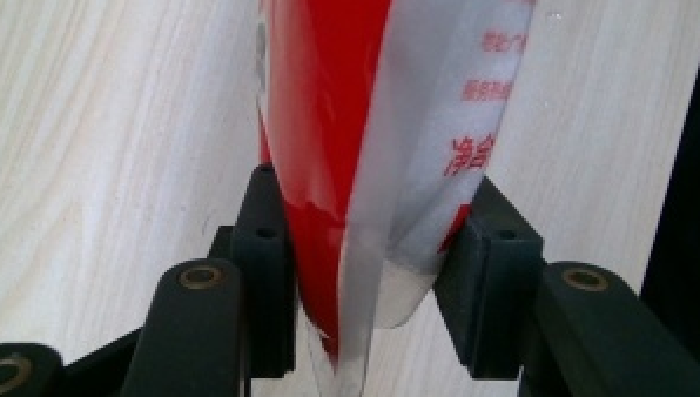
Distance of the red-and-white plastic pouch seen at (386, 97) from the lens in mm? 69
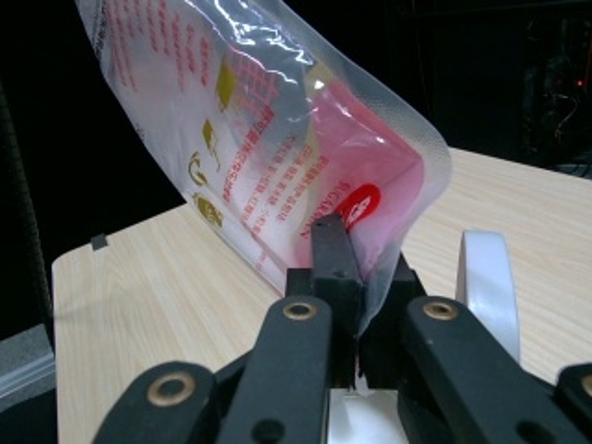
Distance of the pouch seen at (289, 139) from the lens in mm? 117
